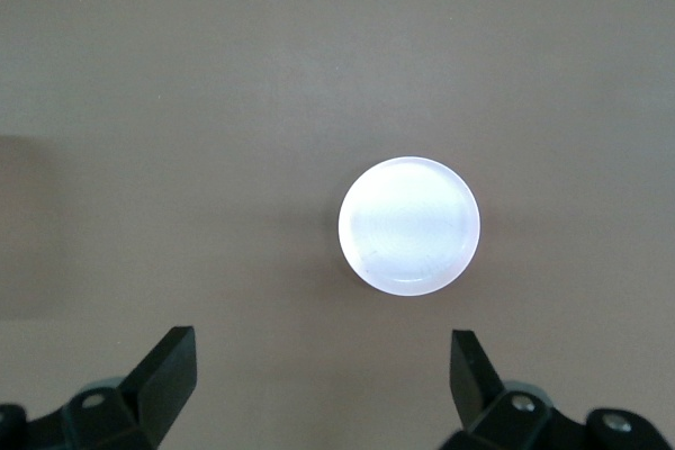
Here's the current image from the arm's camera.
In the pointing direction, the distance still to close between the jaws and the white plate at (410,219) is 16.4 in.
Relative to the end effector, the white plate at (410,219) falls on the right.
